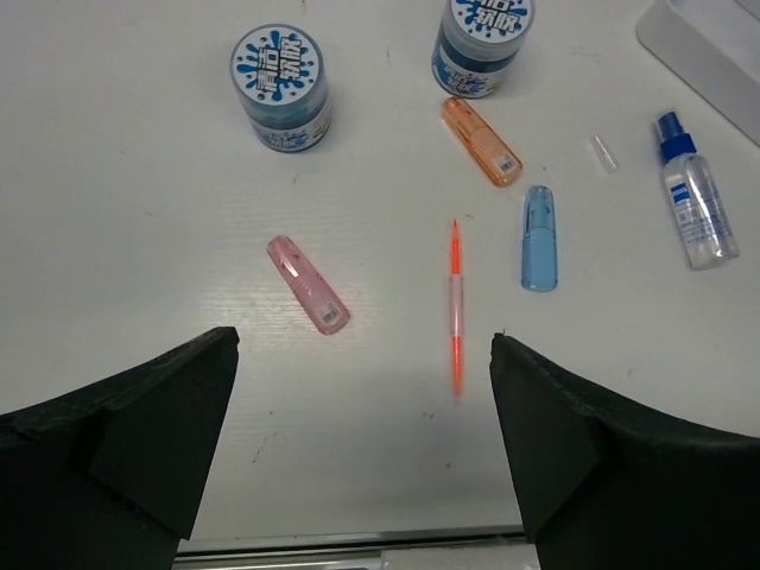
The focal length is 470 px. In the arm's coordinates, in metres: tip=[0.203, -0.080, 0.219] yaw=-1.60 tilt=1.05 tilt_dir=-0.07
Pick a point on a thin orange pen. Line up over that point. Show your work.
Thin orange pen: pixel (455, 282)
Spot straight below the gripper: (353, 355)
Offset right in the picture ≈ 0.078 m
Offset up in the picture ≈ 0.057 m
Picture right, in the arm's axes = (cos(yaw), sin(yaw)) = (cos(-1.60), sin(-1.60)) = (-0.029, -1.000)
Picture up, in the arm's axes = (-sin(yaw), cos(yaw)) = (1.000, -0.029)
Move = offset right × picture right + offset up × picture up = 0.078 × (-0.029, -1.000) + 0.057 × (1.000, -0.029) = (0.055, -0.080) m
New position = tip + move = (0.203, -0.080) + (0.055, -0.080) = (0.258, -0.160) m
Length of the move = √(0.055² + (-0.080)²) = 0.097 m
Already lined up (within 0.02 m)? 0.097 ≥ 0.02, so no
